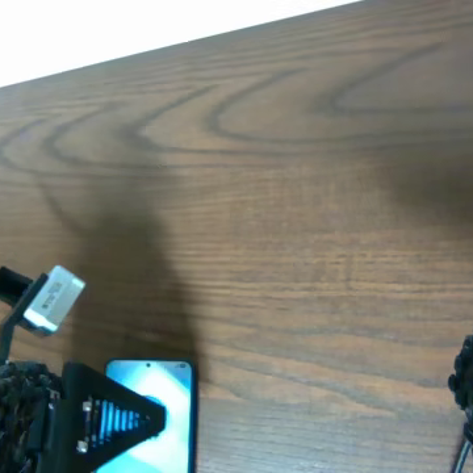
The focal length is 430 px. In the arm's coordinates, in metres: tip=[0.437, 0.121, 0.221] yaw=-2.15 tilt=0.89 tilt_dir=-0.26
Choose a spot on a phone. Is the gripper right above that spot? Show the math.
Phone: pixel (160, 380)
Going straight down, the gripper lands at: (344, 407)
Offset right in the picture ≈ -0.138 m
Offset up in the picture ≈ 0.020 m
Picture right, in the arm's axes = (cos(yaw), sin(yaw)) = (cos(-2.15), sin(-2.15)) = (-0.547, -0.837)
Picture up, in the arm's axes = (-sin(yaw), cos(yaw)) = (0.837, -0.547)
Move = offset right * picture right + offset up * picture up = -0.138 * (-0.547, -0.837) + 0.020 * (0.837, -0.547) = (0.092, 0.105) m
Goal = tip + move = (0.437, 0.121) + (0.092, 0.105) = (0.529, 0.226) m
Length of the move = sqrt(0.092^2 + 0.105^2) = 0.140 m
Lined up (within 0.02 m)? 0.140 >= 0.02, so no
